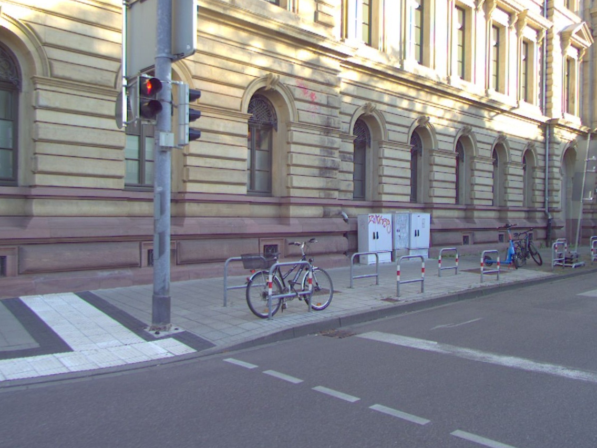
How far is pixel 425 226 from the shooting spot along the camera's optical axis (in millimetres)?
16945

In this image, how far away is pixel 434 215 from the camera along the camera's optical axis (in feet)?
61.0

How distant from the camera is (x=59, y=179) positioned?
8.77m

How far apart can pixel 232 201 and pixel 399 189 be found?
23.3 feet

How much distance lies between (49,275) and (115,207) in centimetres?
171

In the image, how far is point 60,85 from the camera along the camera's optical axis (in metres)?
8.74

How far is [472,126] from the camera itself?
20.1m

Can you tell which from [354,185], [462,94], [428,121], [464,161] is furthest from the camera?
[464,161]

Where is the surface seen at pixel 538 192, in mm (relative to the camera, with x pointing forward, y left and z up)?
(25124, -10854, 1400)

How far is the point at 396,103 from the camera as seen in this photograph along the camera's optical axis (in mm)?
16823

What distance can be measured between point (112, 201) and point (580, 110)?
2616cm

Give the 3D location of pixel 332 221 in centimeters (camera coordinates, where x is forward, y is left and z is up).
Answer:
(1389, -86, 7)

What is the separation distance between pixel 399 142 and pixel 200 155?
8005mm

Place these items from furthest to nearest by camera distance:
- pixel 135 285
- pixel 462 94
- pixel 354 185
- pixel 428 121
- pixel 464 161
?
pixel 464 161
pixel 462 94
pixel 428 121
pixel 354 185
pixel 135 285

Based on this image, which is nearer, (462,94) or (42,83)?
(42,83)

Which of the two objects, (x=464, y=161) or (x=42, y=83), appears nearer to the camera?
(x=42, y=83)

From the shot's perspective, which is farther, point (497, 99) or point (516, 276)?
point (497, 99)

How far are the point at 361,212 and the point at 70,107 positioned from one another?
869 cm

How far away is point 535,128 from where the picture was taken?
80.7 feet

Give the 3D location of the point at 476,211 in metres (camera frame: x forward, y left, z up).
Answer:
(20.75, -6.73, 0.48)

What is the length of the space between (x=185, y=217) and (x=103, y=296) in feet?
8.93

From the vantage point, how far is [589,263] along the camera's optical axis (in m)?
17.0

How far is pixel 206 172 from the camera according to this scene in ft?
36.2
